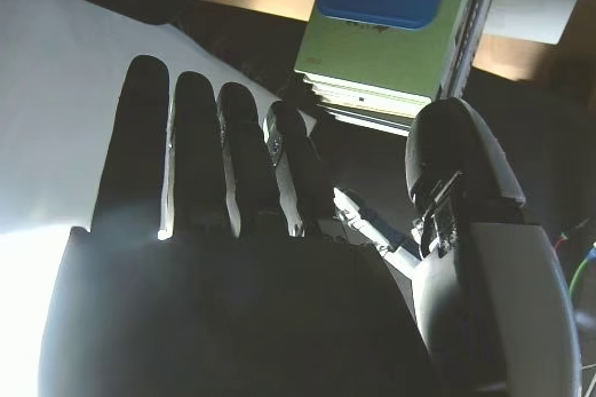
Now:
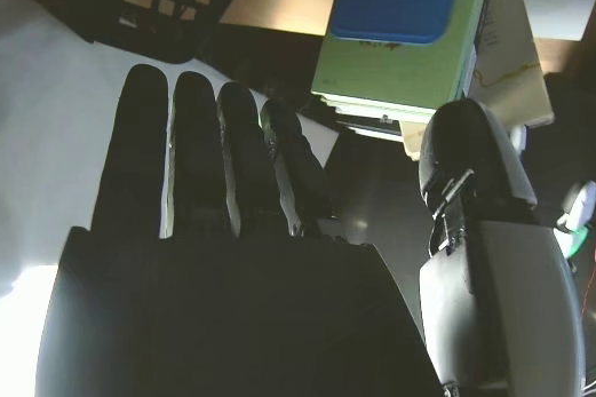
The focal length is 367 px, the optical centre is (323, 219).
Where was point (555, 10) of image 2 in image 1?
[535, 11]
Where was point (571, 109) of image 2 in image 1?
[542, 111]
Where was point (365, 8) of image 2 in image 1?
out of view
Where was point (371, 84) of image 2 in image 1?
[356, 65]
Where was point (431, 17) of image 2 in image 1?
[420, 3]
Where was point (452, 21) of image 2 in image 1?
[440, 8]
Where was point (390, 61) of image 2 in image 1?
[377, 43]
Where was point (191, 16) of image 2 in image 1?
out of view
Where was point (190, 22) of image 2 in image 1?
out of view
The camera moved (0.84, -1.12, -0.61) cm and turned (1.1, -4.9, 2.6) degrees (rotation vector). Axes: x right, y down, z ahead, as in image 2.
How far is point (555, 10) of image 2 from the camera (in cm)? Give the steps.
In image 1: (535, 11)
Lens distortion: too large to triangulate
Depth by eye: about 49.9 cm
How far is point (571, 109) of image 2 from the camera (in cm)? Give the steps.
In image 1: (542, 111)
Lens distortion: too large to triangulate
Depth by eye: about 73.1 cm
